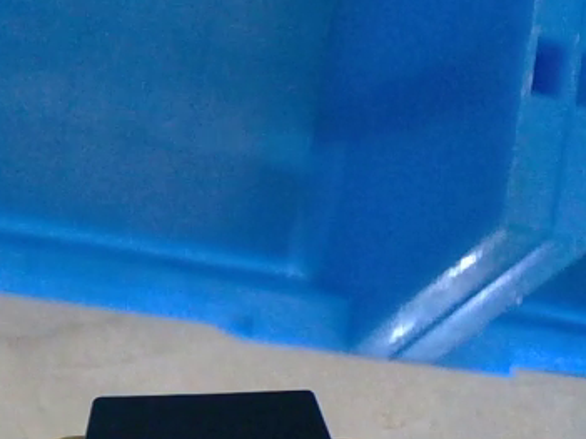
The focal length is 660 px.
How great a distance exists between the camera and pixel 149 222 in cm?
21.3

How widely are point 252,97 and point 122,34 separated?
0.159 feet

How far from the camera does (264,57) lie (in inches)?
8.97

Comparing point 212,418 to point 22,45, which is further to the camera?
point 22,45

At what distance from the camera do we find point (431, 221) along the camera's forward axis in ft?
0.50

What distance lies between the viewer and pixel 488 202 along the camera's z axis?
135 mm

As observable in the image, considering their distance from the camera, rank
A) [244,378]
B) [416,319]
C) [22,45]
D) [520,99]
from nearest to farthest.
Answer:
[520,99], [416,319], [22,45], [244,378]

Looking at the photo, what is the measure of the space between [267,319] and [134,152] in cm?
7.8

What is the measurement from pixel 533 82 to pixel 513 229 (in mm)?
28

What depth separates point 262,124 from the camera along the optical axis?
227mm

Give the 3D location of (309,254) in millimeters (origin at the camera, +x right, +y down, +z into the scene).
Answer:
(5, 12, 225)

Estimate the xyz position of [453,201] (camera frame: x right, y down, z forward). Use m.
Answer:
(0.034, -0.004, 0.146)

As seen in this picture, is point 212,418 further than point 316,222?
No

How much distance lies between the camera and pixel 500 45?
0.14 metres

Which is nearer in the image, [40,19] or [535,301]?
[40,19]

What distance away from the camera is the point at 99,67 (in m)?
0.21

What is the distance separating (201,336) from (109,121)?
79 mm

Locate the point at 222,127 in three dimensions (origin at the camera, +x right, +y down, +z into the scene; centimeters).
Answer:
(-2.4, -3.1, 22.2)

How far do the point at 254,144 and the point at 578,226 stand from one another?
117 millimetres

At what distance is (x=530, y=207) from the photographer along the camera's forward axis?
0.429 ft

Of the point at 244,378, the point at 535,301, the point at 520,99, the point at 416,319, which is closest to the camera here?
the point at 520,99

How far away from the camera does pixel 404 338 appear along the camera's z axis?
16.8 cm

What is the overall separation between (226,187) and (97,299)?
74 millimetres
